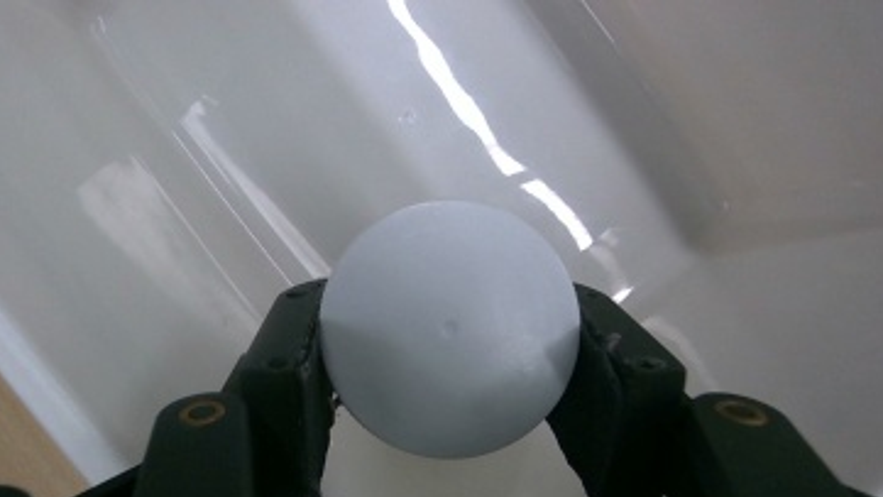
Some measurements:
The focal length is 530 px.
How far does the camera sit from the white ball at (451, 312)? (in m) 0.085m
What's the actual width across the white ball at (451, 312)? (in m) 0.043m
